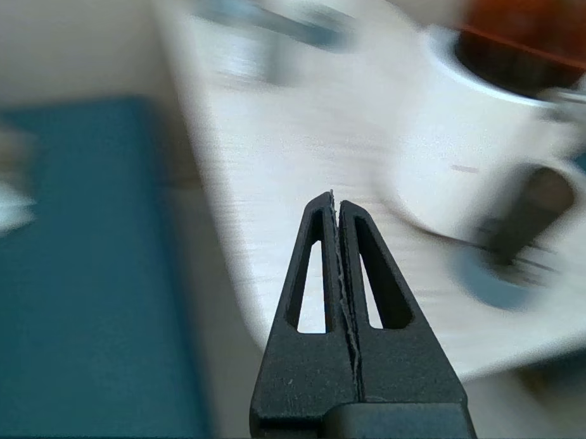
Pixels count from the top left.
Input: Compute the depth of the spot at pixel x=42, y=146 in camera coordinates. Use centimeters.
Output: about 112.1cm
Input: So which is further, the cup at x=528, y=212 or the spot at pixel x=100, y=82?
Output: the spot at pixel x=100, y=82
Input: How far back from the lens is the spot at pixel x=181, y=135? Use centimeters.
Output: about 158.1cm
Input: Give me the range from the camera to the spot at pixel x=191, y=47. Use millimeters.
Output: about 967mm
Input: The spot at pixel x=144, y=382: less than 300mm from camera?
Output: no
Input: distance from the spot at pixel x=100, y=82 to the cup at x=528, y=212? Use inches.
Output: about 51.7in
